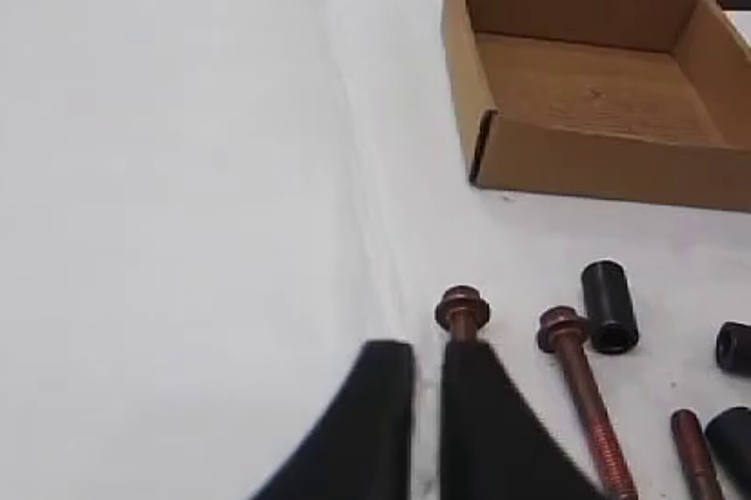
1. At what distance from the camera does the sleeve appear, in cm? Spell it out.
thirty-three centimetres
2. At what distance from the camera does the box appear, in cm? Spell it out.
thirty-nine centimetres
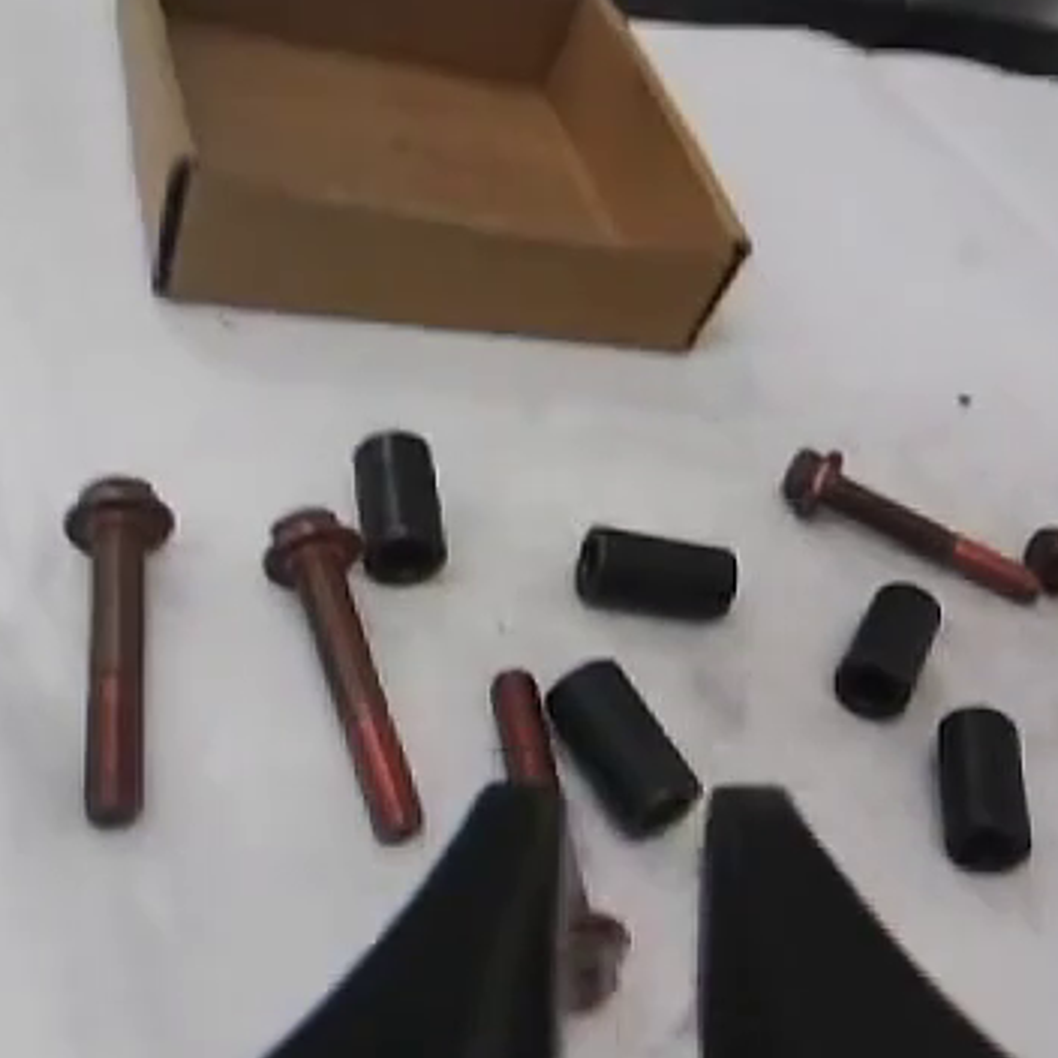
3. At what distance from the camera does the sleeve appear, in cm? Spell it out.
twenty-nine centimetres
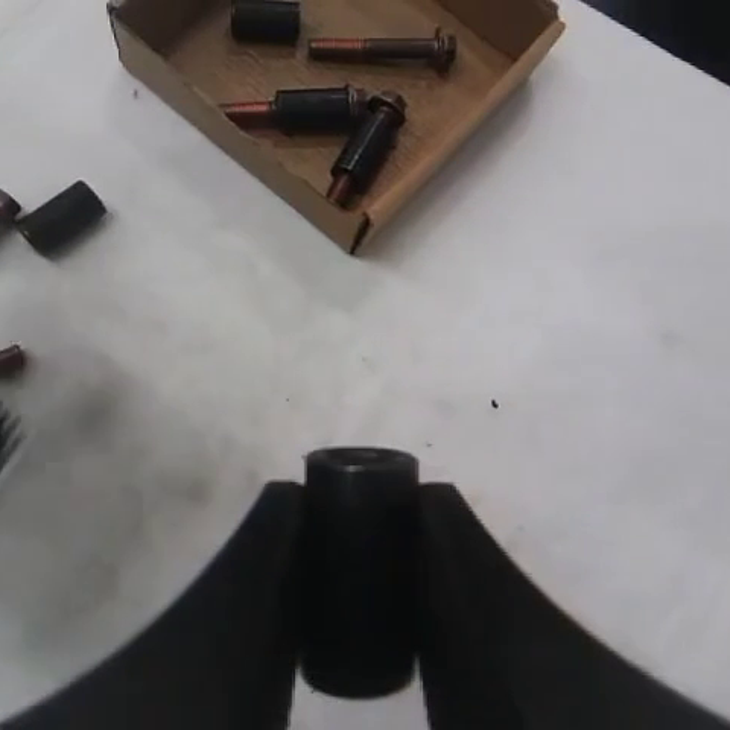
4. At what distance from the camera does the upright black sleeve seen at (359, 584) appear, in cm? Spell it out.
ten centimetres
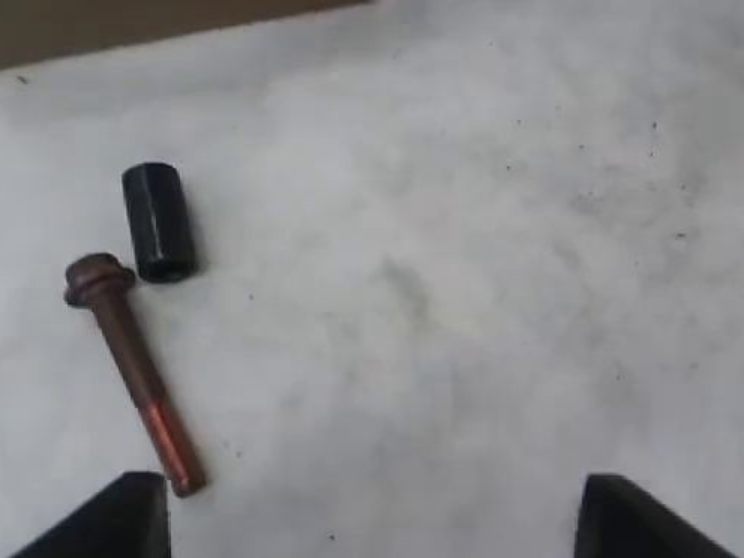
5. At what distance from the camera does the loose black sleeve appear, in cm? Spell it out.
twenty-two centimetres
